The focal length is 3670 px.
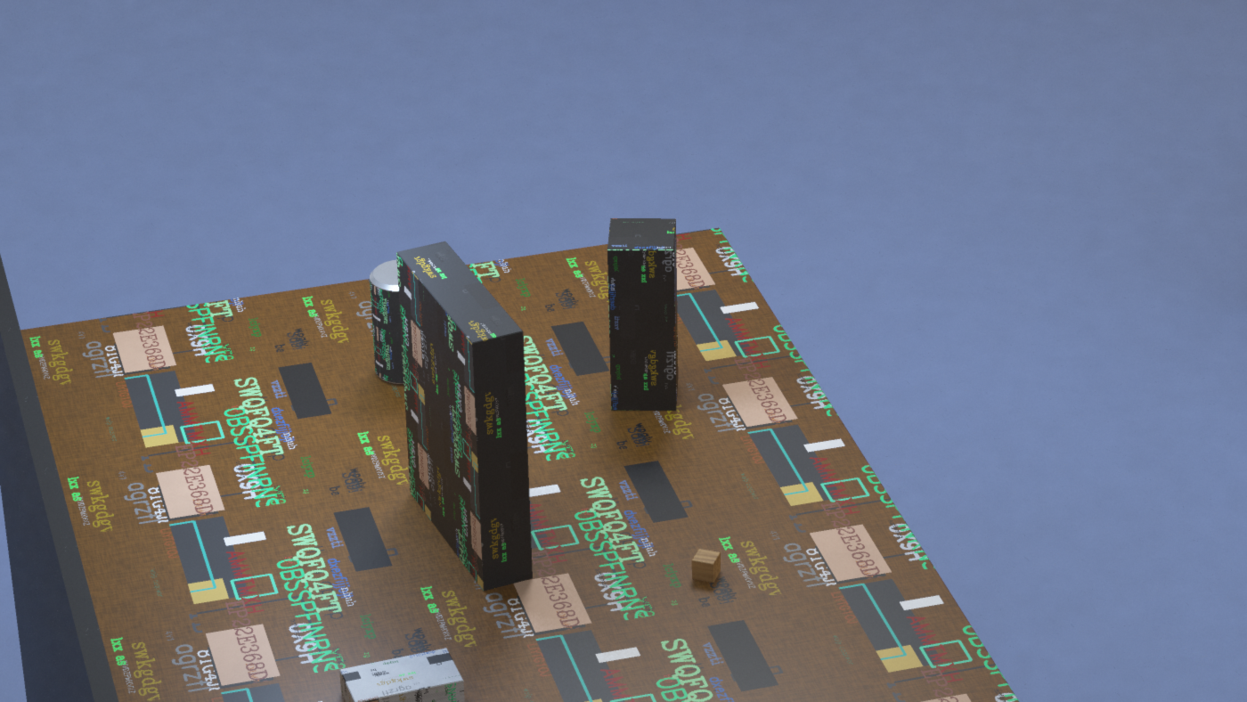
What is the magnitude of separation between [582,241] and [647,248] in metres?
1.91

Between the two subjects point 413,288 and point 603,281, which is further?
point 603,281

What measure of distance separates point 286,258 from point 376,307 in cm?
178.8

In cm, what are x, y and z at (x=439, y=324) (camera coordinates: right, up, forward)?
(-17.7, 2.5, 352.1)

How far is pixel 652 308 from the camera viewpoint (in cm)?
380.8

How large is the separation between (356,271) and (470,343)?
7.188 ft

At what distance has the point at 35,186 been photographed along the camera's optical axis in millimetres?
5881

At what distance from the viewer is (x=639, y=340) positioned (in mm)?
3828

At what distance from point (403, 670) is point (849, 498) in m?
0.54

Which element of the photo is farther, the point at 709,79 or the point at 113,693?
the point at 709,79

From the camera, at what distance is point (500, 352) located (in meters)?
3.46

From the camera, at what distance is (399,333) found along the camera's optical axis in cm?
389.0

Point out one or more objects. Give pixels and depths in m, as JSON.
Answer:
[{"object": "box", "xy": [466, 414], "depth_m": 3.506}]

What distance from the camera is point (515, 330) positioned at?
346.0 centimetres

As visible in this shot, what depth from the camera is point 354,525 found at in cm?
368.9

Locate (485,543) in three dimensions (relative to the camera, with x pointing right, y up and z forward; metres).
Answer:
(-0.133, -0.187, 3.555)

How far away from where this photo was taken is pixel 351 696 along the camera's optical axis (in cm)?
339.0

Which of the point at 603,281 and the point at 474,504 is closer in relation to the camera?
the point at 474,504
